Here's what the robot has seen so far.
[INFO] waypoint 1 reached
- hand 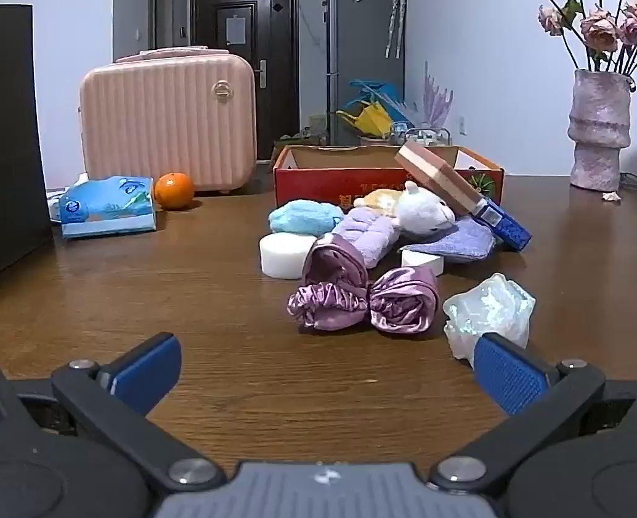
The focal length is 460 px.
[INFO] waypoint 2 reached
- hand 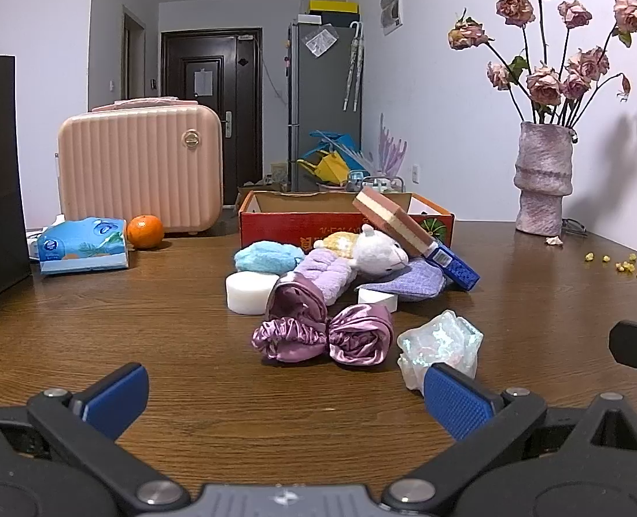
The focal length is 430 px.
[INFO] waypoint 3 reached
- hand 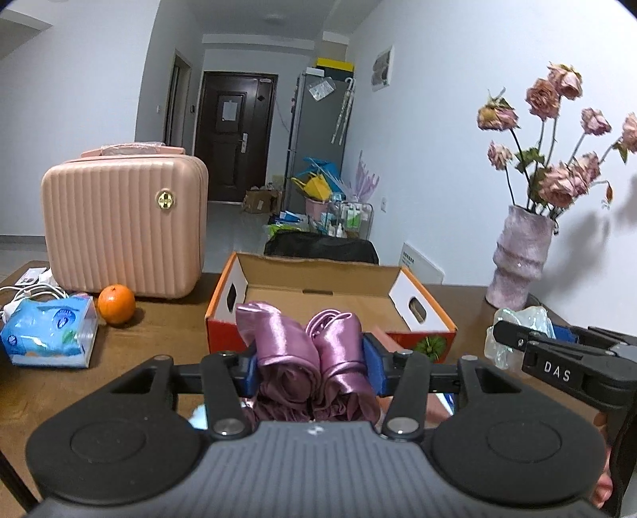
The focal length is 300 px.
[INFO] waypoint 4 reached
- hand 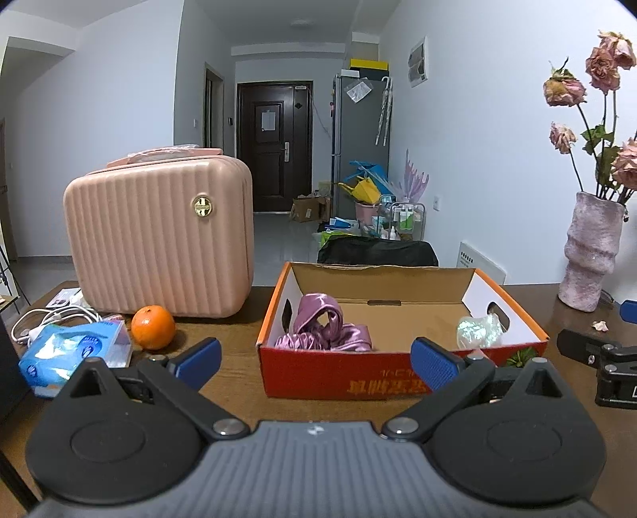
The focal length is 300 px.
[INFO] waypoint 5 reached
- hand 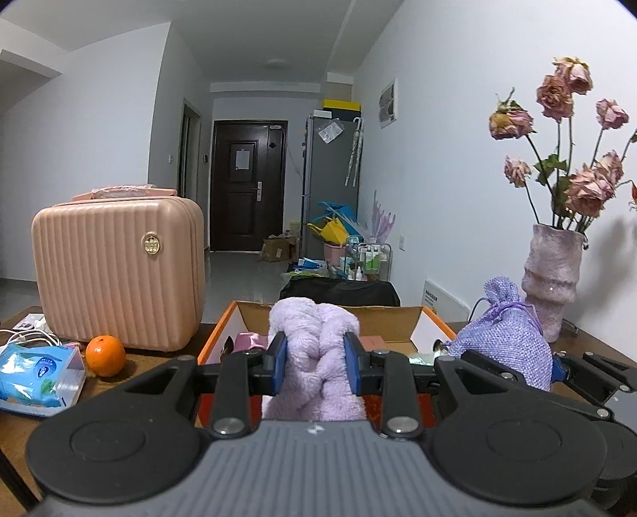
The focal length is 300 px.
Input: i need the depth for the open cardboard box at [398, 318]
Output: 49.6 centimetres
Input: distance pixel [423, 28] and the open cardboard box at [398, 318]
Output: 181.8 centimetres
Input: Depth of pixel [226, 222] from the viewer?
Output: 458.0 centimetres
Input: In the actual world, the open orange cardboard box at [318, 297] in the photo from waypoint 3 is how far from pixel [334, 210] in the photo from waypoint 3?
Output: 169.3 centimetres
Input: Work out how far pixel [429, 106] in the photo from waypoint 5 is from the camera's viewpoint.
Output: 139.0 centimetres
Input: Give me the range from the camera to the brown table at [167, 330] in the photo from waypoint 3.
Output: 39.4 centimetres
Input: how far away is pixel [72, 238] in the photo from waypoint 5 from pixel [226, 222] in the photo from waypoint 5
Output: 443.4 centimetres
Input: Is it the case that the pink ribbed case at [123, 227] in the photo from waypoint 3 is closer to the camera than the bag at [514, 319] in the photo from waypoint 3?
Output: no
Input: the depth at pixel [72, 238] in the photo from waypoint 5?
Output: 33.2 centimetres
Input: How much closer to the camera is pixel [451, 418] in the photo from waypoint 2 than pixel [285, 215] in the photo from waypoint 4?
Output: 438.6 centimetres
